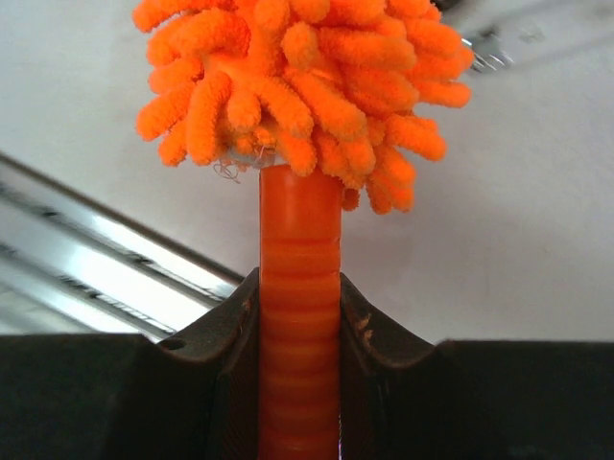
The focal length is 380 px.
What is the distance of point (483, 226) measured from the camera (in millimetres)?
217

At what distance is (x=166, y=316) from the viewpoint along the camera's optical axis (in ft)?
0.705

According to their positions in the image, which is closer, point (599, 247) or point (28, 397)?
point (28, 397)

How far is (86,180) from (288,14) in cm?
17.0

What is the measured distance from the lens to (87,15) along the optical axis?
0.205m

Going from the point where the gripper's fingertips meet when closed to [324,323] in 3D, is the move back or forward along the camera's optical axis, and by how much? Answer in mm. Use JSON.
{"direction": "back", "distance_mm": 40}

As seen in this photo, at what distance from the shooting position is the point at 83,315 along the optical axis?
0.212m

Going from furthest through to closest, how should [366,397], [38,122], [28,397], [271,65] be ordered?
[38,122] → [271,65] → [366,397] → [28,397]

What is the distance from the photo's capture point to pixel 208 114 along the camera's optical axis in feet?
0.295

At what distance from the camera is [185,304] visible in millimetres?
215

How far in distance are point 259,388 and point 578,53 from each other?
9.70 inches

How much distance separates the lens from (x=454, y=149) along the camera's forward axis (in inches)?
8.43

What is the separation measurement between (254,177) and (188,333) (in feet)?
0.458

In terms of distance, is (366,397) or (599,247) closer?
(366,397)

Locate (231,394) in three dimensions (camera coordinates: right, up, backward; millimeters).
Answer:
(-13, -28, -67)

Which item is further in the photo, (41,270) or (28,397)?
(41,270)

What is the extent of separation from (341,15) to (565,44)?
17.8 centimetres

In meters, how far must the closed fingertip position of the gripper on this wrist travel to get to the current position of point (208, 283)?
0.086

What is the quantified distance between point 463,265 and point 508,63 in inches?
4.50

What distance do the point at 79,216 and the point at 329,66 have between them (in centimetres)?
17.8

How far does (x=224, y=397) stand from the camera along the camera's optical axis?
0.204ft

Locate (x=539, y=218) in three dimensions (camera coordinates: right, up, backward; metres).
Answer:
(0.135, 0.009, -0.218)

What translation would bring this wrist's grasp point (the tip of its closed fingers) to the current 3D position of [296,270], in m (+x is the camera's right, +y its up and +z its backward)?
(-0.001, 0.007, 0.041)

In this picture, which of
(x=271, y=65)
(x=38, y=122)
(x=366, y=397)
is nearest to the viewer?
(x=366, y=397)

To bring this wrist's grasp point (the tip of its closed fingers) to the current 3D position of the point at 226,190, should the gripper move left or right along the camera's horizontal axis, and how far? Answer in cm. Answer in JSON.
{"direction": "left", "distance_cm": 4.3}

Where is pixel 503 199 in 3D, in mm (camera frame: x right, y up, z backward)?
(113, 20, -217)

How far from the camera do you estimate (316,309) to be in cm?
10.9
